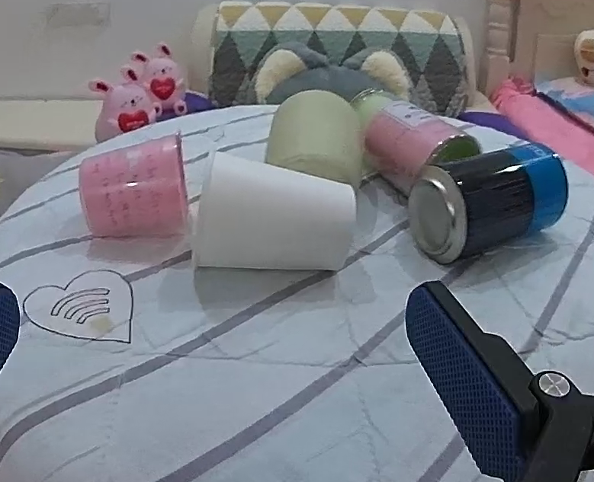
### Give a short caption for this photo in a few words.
Cups and cans lying on a table

### Where along the depth axis is the spot at [528, 324], counting from the camera? A rough figure will do.
The spot at [528, 324] lies at roughly 25 centimetres from the camera.

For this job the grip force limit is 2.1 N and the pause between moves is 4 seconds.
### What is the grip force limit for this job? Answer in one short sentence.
The grip force limit is 2.1 N.

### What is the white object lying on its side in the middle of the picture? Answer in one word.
Cup

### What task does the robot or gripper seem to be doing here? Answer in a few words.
Picking up items from a table

